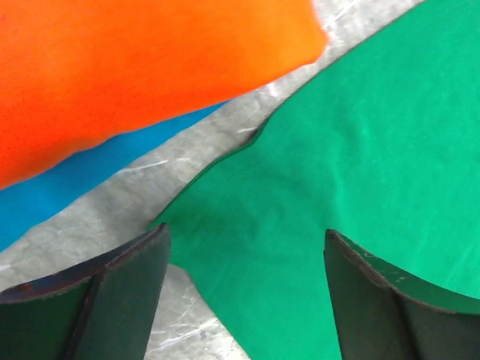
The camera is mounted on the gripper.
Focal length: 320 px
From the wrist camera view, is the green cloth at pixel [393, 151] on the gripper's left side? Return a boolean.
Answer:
False
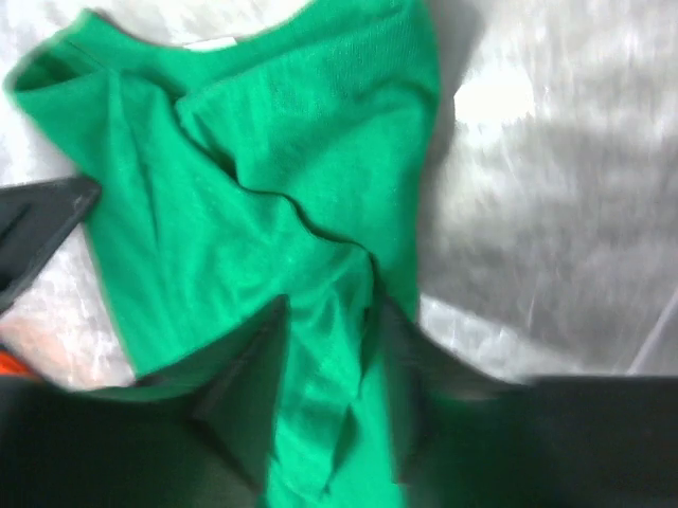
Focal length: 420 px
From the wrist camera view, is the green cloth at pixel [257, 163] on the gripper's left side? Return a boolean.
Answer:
True
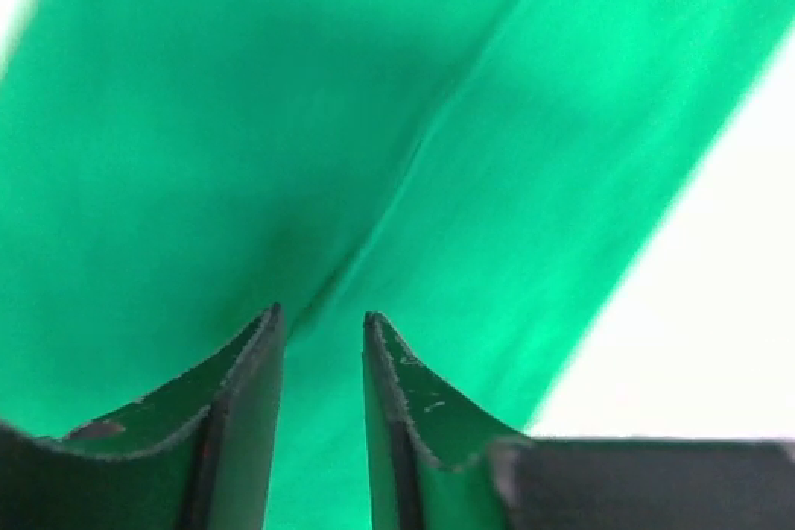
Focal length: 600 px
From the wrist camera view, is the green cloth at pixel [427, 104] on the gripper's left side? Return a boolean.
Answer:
False
